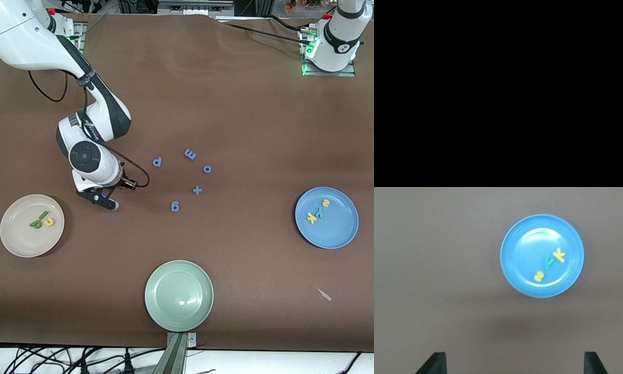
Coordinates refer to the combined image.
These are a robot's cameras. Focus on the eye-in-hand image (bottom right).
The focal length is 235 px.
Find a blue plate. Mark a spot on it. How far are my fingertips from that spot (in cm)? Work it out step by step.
Where the fingertips would meet: at (516, 357), depth ≈ 16.4 cm
Blue plate: at (517, 251), depth ≈ 56.4 cm
Forward = object depth - fingertip depth = 56.4 - 16.4 = 40.0 cm
Right of the fingertips ≈ -2.2 cm
Down from the fingertips ≈ -10.4 cm
Total distance = sqrt(forward^2 + right^2 + down^2) = sqrt(40.0^2 + (-2.2)^2 + (-10.4)^2) = 41.4 cm
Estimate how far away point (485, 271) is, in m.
0.576
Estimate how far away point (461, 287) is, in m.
0.579
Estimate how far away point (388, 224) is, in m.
0.562
